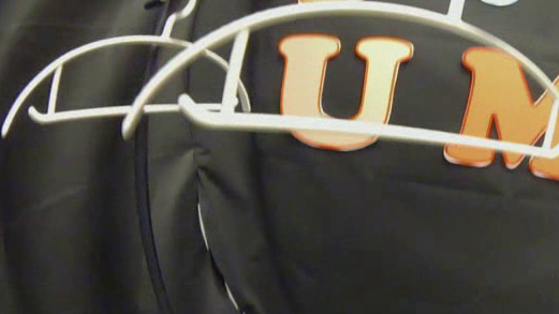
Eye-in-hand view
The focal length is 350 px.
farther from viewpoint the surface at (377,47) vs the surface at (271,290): surface at (271,290)
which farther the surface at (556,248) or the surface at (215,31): surface at (215,31)
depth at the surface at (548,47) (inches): 22
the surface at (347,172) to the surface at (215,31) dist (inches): 22
